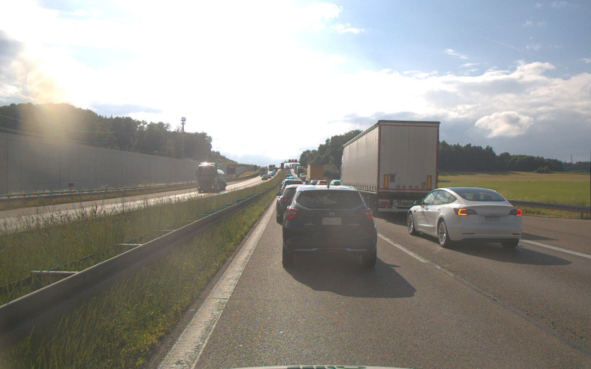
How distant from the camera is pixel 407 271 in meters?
8.66

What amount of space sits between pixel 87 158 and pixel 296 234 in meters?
58.5

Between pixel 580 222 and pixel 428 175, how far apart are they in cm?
666

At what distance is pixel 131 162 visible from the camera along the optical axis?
7840 cm

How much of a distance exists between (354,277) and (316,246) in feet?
2.88

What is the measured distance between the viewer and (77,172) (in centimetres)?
5811

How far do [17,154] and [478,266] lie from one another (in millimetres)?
46496

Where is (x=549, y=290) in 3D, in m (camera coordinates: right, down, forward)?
(3.66, 1.52, 7.28)

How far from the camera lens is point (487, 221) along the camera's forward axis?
37.6ft

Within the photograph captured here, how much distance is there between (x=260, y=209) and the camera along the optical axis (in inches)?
946

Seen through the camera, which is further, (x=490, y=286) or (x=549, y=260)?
(x=549, y=260)

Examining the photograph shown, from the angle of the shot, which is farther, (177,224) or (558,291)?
(177,224)

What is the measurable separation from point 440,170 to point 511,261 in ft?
37.0

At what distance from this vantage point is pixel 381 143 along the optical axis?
68.5ft

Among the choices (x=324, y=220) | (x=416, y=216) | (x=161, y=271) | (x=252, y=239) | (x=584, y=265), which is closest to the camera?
(x=161, y=271)

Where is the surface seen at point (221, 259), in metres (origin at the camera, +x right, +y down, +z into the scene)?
(-1.52, 1.42, 9.57)

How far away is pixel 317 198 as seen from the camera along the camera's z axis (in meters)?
8.77

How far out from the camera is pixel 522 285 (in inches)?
302

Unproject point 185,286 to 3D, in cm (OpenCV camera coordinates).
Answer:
(-158, 138, 686)

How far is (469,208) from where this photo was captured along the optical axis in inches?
457

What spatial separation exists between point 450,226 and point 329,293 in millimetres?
5804

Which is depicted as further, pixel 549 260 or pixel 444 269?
pixel 549 260

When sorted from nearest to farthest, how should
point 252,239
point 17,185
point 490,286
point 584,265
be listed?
point 490,286 < point 584,265 < point 252,239 < point 17,185
